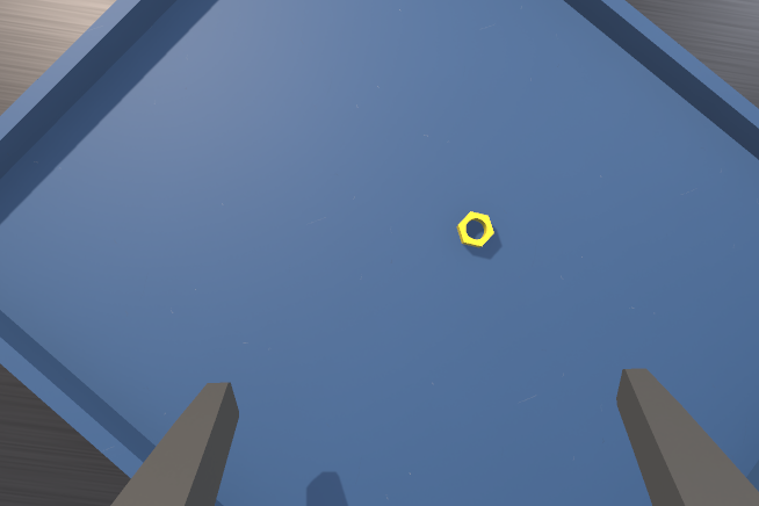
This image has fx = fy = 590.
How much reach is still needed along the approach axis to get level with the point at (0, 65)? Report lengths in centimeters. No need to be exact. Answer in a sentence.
The along-axis distance from the fingertips to the point at (0, 65) works out to 9 centimeters.

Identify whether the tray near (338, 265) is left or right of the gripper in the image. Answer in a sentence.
To grasp the tray near (338, 265), the jaws have to slide left.

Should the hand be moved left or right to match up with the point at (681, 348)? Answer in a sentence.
To line up with the point at (681, 348), the gripper must shift right.

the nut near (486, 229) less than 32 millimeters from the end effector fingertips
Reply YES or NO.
NO.

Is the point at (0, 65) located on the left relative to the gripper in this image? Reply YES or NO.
YES.

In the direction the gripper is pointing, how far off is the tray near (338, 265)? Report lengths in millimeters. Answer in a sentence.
In the pointing direction, the distance still to close between the jaws and the tray near (338, 265) is 48 millimeters.

